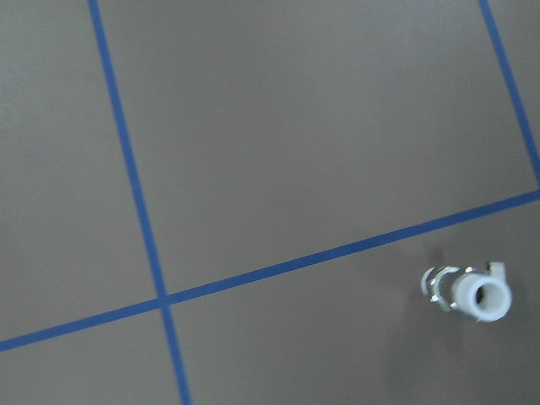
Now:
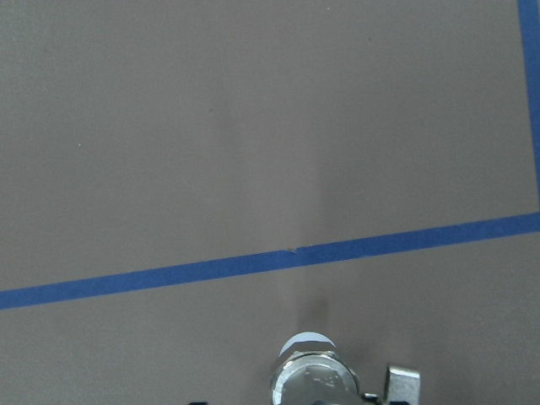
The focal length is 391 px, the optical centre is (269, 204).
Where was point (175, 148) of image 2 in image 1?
[352, 180]
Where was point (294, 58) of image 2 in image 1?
[406, 129]
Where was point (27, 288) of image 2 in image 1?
[281, 263]
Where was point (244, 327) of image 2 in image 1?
[400, 269]
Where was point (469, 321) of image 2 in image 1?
[516, 250]
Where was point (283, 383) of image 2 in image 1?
[442, 276]
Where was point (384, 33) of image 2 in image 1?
[447, 113]
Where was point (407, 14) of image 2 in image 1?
[457, 103]
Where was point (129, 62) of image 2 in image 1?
[324, 141]
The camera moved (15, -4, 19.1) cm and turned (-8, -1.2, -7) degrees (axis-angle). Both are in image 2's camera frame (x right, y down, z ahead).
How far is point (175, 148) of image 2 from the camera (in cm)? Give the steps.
Match in image 1: (352, 180)
Lens distortion: small
With the camera's turn undone = (352, 180) rotated by (8, 1.2, 7) degrees = (368, 135)
Disparity in x = 368 - 175 = 193 px
Pixels from centre = 368 - 269 = 99 px
Depth = (focal length * move right - pixels from centre * move ahead) / disparity = (391 * 15 - 99 * 19.1) / 193 = (5865 - 1890.9) / 193 = 3974.1 / 193 = 20.6 cm
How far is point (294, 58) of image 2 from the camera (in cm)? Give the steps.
Match in image 1: (406, 129)
Lens distortion: small
With the camera's turn undone = (406, 129) rotated by (8, 1.2, 7) degrees = (432, 89)
Disparity in x = 432 - 294 = 138 px
Pixels from centre = 432 - 269 = 163 px
Depth = (focal length * move right - pixels from centre * move ahead) / disparity = (391 * 15 - 163 * 19.1) / 138 = (5865 - 3113.3) / 138 = 2751.7 / 138 = 19.9 cm
